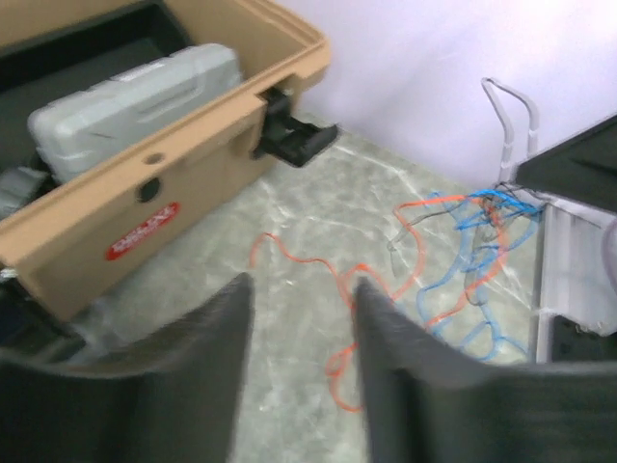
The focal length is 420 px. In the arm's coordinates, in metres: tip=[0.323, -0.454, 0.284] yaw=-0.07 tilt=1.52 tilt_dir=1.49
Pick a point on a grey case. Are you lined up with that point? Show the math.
Grey case: pixel (84, 129)
Where the gripper would land if lowered vertically: (246, 431)
Offset right in the image ~ -0.151 m
Offset up in the image ~ 0.169 m
Image right, in the arm's axes = (cos(yaw), sin(yaw)) = (cos(-0.07), sin(-0.07)) = (0.998, -0.070)
Image up, in the arm's axes = (-sin(yaw), cos(yaw)) = (0.070, 0.998)
Move = offset right * image right + offset up * image up = -0.151 * (0.998, -0.070) + 0.169 * (0.070, 0.998) = (-0.139, 0.179) m
Target = tip + move = (0.323, -0.454) + (-0.139, 0.179) = (0.184, -0.275) m
Length of the move = sqrt((-0.139)**2 + 0.179**2) = 0.227 m
Lined up (within 0.02 m)? 0.227 >= 0.02, so no
